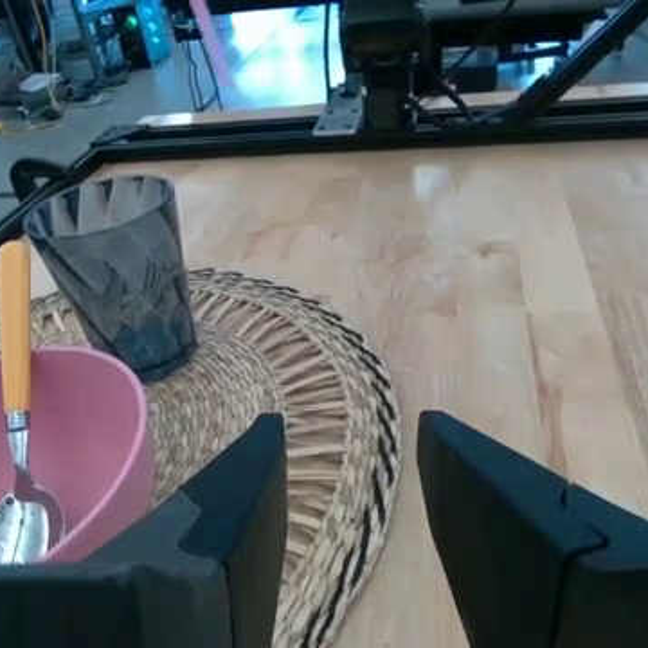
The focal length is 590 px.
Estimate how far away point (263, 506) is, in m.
0.077
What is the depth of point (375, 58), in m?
0.621
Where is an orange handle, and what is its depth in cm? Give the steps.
Pixel: (11, 260)
Edge pixels: (13, 242), (13, 409)
Size in the image = 409 - 242 = 167 px
Physical size ~ 9.1 cm
Depth = focal length * physical size / size in the image = 590 * 9.1 / 167 = 32.1 cm
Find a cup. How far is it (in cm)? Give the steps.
Pixel: (103, 233)
Edge pixels: (61, 289), (184, 272)
Size in the image = sqrt((184 - 61)**2 + (289 - 272)**2) = 124 px
Physical size ~ 7.2 cm
Depth = focal length * physical size / size in the image = 590 * 7.2 / 124 = 34.3 cm
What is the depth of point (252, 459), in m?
0.084
